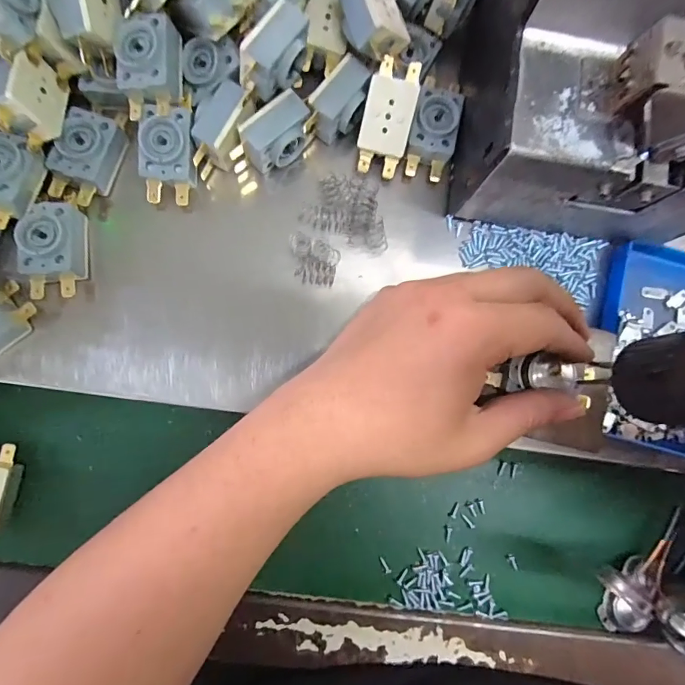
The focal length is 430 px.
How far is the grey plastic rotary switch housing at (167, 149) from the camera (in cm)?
23.3
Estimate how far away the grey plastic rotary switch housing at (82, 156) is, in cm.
23.2
